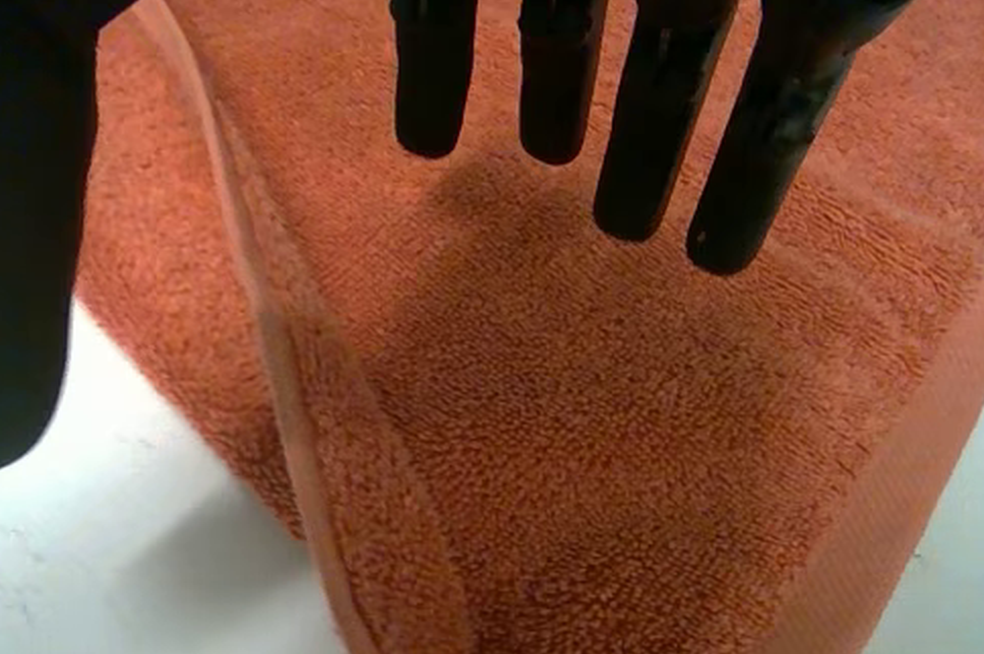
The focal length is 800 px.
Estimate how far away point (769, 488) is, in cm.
17.9
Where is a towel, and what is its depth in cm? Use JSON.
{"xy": [621, 390], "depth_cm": 19.0}
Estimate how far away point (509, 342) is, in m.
0.195
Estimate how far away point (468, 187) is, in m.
0.220
